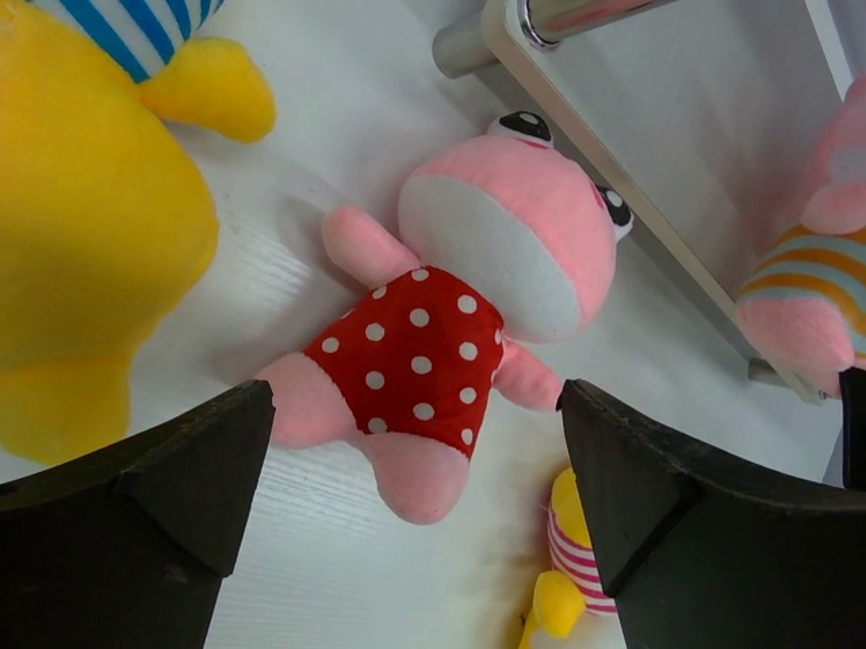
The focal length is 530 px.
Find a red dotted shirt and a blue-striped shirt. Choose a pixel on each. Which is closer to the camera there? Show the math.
Red dotted shirt: pixel (413, 357), depth ≈ 21.5 cm
Blue-striped shirt: pixel (142, 33), depth ≈ 13.8 cm
Comparison: 13.8 < 21.5
Closer: blue-striped shirt
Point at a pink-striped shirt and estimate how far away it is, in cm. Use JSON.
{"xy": [573, 557], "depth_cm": 33.5}
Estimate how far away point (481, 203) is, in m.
0.208
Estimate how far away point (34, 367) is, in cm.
14.1
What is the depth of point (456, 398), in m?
0.218
